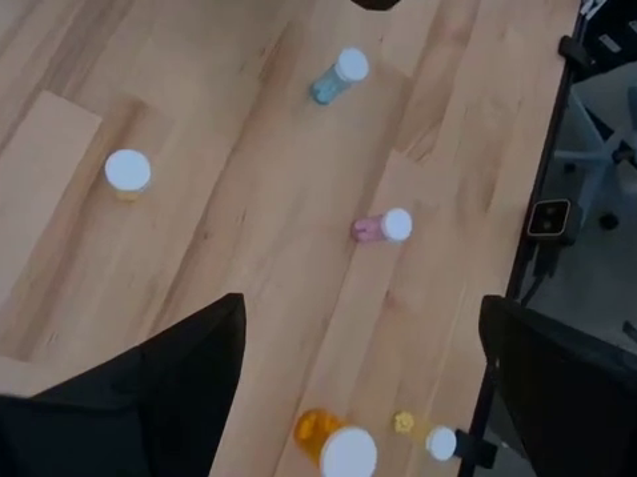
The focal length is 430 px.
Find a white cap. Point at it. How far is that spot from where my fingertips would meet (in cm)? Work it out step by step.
Where the fingertips would meet: pixel (371, 319), depth ≈ 11.0 cm
White cap: pixel (127, 171), depth ≈ 26.3 cm
Forward = object depth - fingertip depth = 26.3 - 11.0 = 15.3 cm
Right of the fingertips ≈ -13.5 cm
Down from the fingertips ≈ -6.4 cm
Total distance = √(forward² + right² + down²) = √(15.3² + (-13.5)² + (-6.4)²) = 21.4 cm
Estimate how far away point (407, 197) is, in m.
0.432
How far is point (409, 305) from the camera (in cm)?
42.6
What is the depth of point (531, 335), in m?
0.086
